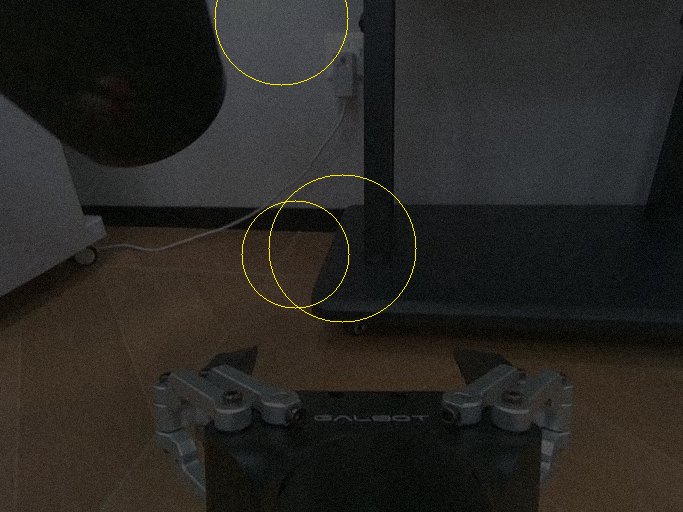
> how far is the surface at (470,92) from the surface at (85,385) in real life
853 mm.
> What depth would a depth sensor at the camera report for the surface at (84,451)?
473 mm.
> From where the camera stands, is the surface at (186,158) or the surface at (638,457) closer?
The surface at (638,457).
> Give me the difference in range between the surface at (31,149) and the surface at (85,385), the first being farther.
169 mm.
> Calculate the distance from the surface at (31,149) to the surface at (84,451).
559 mm.
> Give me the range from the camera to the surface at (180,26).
305 mm.
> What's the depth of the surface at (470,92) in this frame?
850 mm.
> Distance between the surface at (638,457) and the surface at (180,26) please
582 mm.
